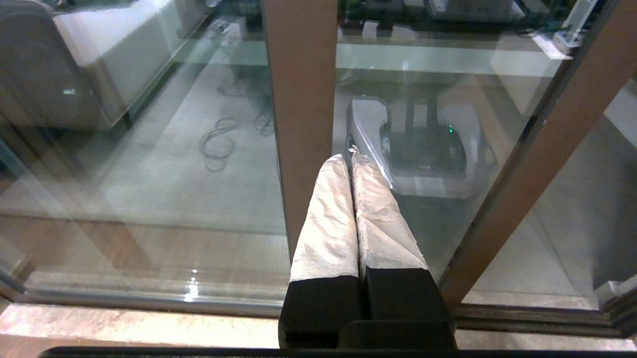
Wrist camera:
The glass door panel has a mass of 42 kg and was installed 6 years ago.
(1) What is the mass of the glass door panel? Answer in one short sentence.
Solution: The glass door panel has a mass of 42 kg.
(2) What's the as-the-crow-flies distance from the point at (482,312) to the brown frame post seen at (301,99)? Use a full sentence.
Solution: distance from the point at (482,312) to the brown frame post seen at (301,99) is roughly 39.1 in
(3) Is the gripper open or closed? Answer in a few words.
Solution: It is closed.
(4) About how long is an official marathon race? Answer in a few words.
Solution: About 42.2 kilometres
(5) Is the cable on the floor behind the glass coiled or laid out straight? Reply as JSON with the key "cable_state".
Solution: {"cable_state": "coiled"}
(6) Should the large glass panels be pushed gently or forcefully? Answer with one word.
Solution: Gently
